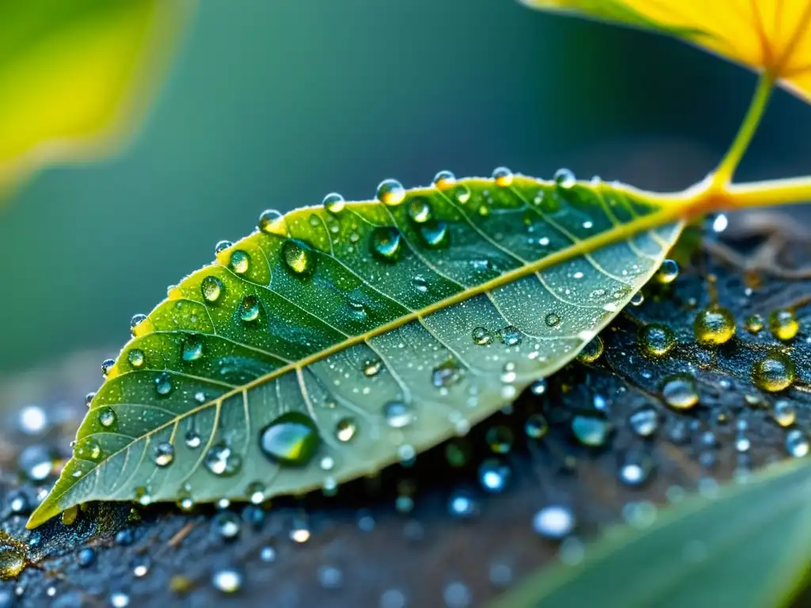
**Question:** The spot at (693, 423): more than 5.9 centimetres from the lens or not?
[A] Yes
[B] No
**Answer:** [A]

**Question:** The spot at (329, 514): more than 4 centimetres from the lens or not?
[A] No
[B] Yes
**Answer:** [B]

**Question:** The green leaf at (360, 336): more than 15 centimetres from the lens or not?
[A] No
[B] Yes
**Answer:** [A]

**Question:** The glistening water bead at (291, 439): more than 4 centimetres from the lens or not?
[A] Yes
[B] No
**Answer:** [A]

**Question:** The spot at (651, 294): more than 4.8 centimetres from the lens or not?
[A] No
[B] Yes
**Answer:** [B]

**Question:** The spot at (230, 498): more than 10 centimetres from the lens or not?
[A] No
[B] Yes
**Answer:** [A]

